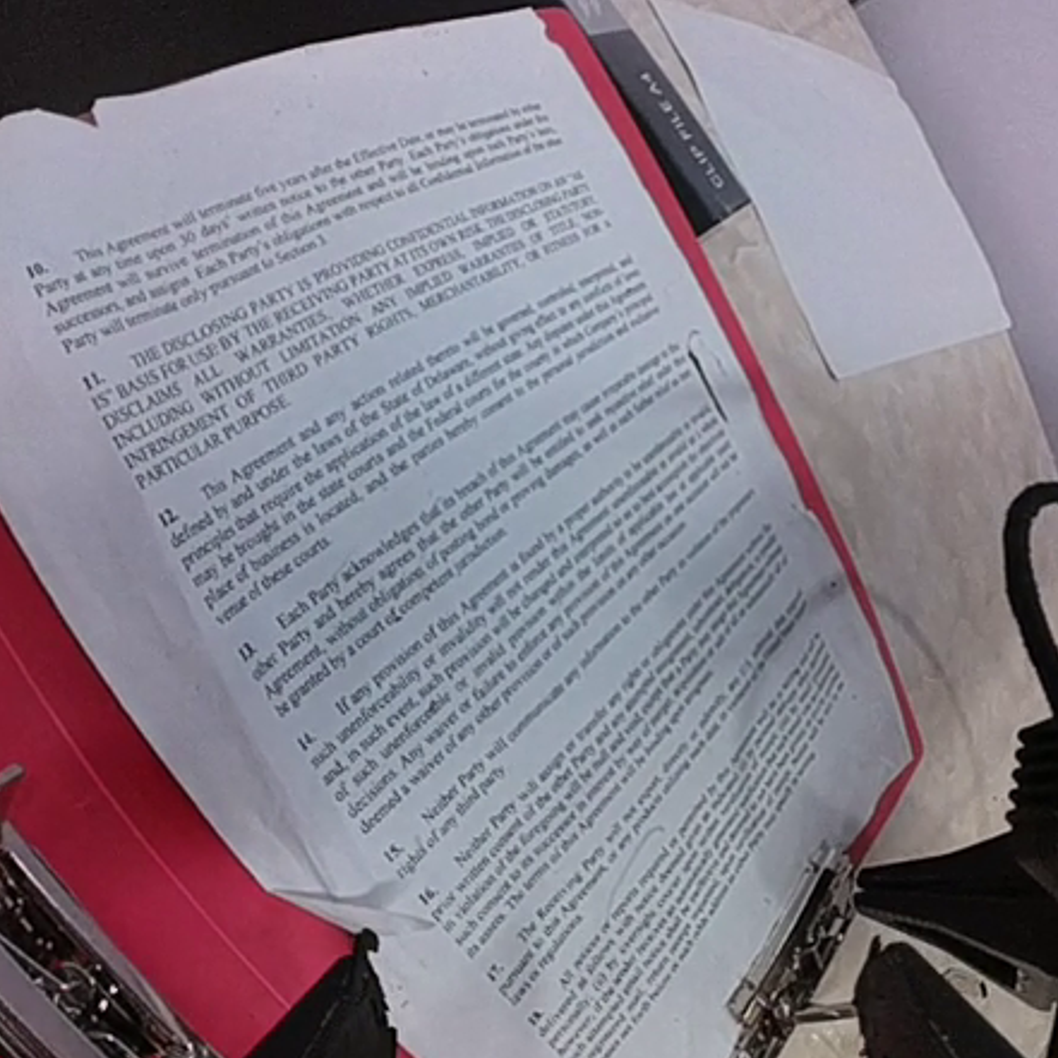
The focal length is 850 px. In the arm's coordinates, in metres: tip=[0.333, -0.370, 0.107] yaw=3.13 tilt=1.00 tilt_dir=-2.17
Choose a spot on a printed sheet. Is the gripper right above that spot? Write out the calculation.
Printed sheet: at (445, 476)
Spot straight below the gripper: (337, 927)
Error right in the image ≈ 0.017 m
Error up in the image ≈ 0.101 m
Image right, in the arm's axes = (cos(yaw), sin(yaw)) = (cos(3.13), sin(3.13)) = (-1.000, 0.012)
Image up, in the arm's axes = (-sin(yaw), cos(yaw)) = (-0.012, -1.000)
Move = error right * image right + error up * image up = 0.017 * (-1.000, 0.012) + 0.101 * (-0.012, -1.000) = (-0.018, -0.101) m
New position = tip + move = (0.333, -0.370) + (-0.018, -0.101) = (0.315, -0.471) m
Length of the move = sqrt((-0.018)^2 + (-0.101)^2) = 0.103 m
Lined up (within 0.02 m)? 0.103 >= 0.02, so no
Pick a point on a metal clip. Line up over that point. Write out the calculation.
Metal clip: at (792, 968)
Spot straight below the gripper: (337, 927)
Error right in the image ≈ 0.149 m
Error up in the image ≈ -0.024 m
Image right, in the arm's axes = (cos(yaw), sin(yaw)) = (cos(3.13), sin(3.13)) = (-1.000, 0.012)
Image up, in the arm's axes = (-sin(yaw), cos(yaw)) = (-0.012, -1.000)
Move = error right * image right + error up * image up = 0.149 * (-1.000, 0.012) + (-0.024) * (-0.012, -1.000) = (-0.149, 0.026) m
New position = tip + move = (0.333, -0.370) + (-0.149, 0.026) = (0.184, -0.344) m
Length of the move = sqrt((-0.149)^2 + 0.026^2) = 0.151 m
Already lined up (within 0.02 m)? 0.151 >= 0.02, so no
